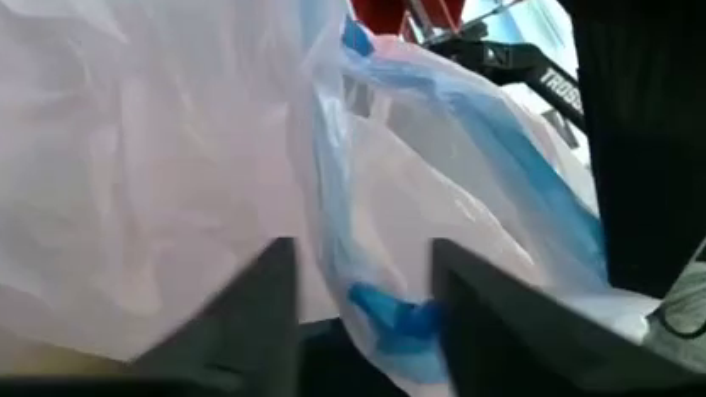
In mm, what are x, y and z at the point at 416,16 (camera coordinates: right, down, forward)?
(287, -835, 2493)

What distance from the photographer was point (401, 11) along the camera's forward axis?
99.92 inches

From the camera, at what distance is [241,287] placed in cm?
8.0

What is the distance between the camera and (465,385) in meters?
0.090

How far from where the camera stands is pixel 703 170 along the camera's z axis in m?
0.120

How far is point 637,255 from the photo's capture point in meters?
0.133

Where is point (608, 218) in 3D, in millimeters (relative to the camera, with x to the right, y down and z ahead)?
(59, 4, 133)

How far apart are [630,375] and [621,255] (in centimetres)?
8.3

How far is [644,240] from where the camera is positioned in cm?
13.2

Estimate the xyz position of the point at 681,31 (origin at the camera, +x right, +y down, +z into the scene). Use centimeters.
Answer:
(6.6, -3.4, 11.2)

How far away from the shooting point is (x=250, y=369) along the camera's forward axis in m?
0.065

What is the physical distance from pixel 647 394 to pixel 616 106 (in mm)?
87

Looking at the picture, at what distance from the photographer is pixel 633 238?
5.21 inches

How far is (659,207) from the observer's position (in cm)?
12.7

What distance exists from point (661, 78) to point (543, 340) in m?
0.076
